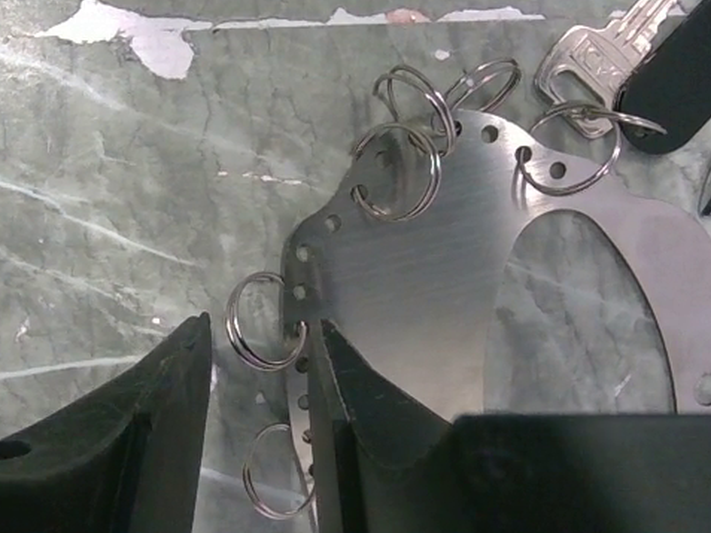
Is the distance from the camera to point (x=105, y=203) smaller than the distance from the camera to point (x=319, y=374)?
=> nope
How far away from the viewer does point (x=64, y=466) sit, in centimeters?
=> about 6 cm
Estimate the distance that separates point (x=462, y=212) and point (x=319, y=374). (Unit: centimeters)
=> about 7 cm
What is the distance between the camera and point (x=248, y=200), in centimeters?
=> about 15 cm
Camera distance of point (x=462, y=212), in centimeters?
=> about 16 cm
Camera-to-point (x=351, y=225) range, in centimeters?
=> about 16 cm
Using depth, how far is point (x=43, y=498) from point (x=351, y=225), in centimeters?
=> about 12 cm
How much distance separates the camera from point (x=43, y=498), in centimeters?
=> about 5 cm
